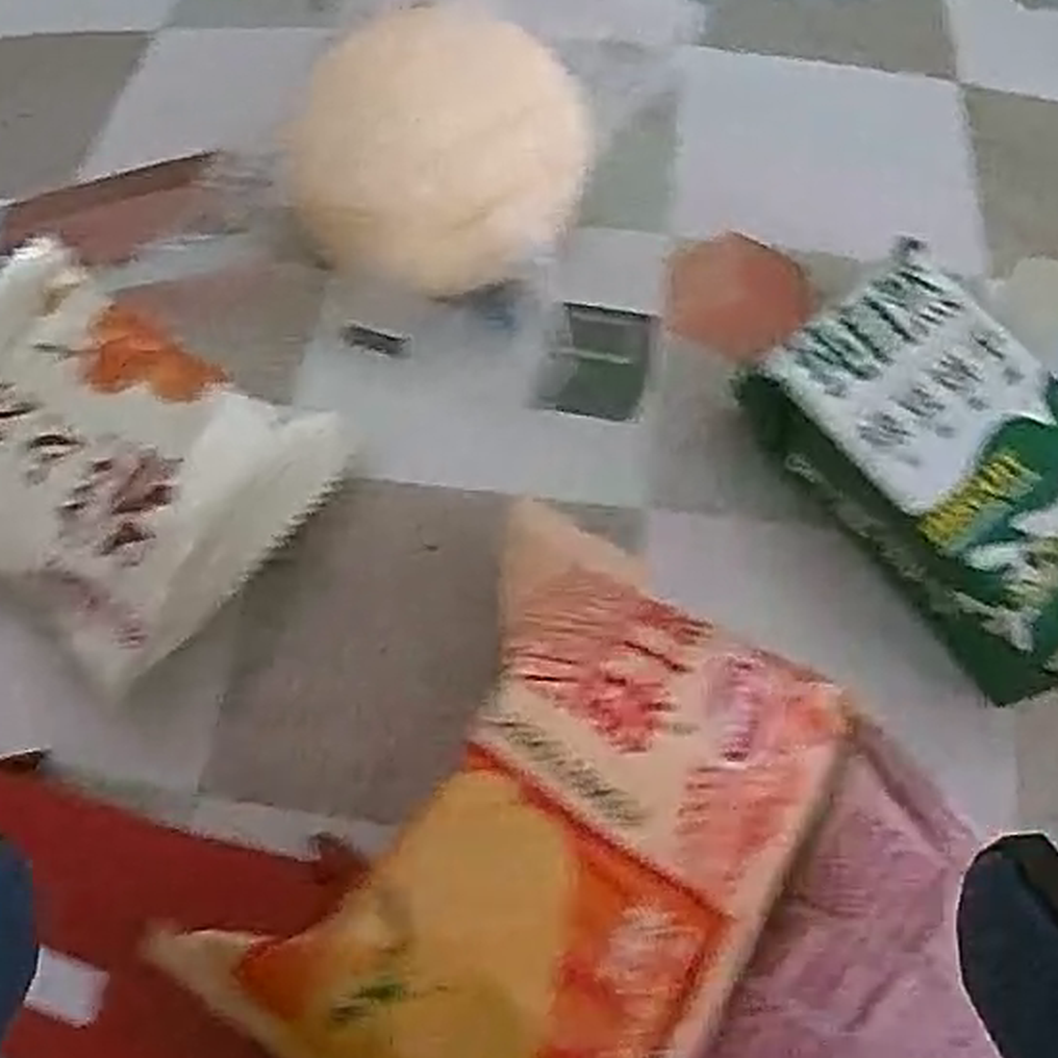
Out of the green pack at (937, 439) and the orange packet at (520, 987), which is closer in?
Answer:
orange packet
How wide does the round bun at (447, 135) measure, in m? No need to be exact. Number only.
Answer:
0.05
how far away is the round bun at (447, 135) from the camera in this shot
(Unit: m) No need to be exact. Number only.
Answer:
0.20
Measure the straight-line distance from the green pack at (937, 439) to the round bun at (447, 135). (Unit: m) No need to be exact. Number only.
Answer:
0.10
